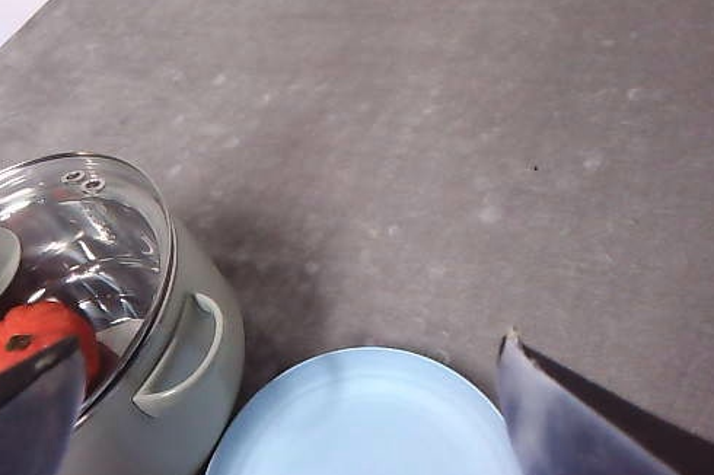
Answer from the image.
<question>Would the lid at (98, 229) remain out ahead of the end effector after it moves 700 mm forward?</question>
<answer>nope</answer>
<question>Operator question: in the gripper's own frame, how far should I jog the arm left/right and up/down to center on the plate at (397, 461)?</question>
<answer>67 mm to the right; 214 mm down</answer>
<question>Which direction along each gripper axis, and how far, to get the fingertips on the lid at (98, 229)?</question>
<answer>148 mm to the left; 113 mm down; 357 mm forward</answer>
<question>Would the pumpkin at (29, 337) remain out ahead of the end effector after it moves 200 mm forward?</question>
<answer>yep</answer>
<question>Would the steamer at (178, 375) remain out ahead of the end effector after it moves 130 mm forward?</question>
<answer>yep</answer>
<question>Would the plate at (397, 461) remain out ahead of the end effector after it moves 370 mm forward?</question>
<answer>nope</answer>
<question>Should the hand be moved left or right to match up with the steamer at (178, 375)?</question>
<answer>left</answer>
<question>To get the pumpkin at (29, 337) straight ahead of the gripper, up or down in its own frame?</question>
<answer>down</answer>
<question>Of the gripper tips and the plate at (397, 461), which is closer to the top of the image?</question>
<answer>the gripper tips</answer>
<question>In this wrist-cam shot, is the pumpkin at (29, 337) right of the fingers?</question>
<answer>nope</answer>
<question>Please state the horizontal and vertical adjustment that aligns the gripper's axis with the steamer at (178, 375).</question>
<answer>65 mm to the left; 144 mm down</answer>
